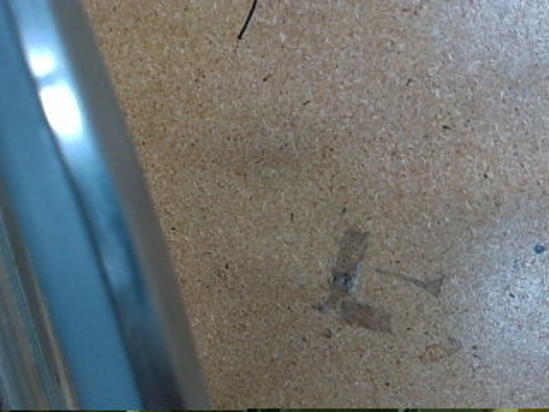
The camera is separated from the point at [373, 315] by 24 cm.
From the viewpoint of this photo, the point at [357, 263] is 24 cm away.
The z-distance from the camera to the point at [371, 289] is 24 cm.
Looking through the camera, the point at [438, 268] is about 22 cm away.
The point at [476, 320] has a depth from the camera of 22 cm.
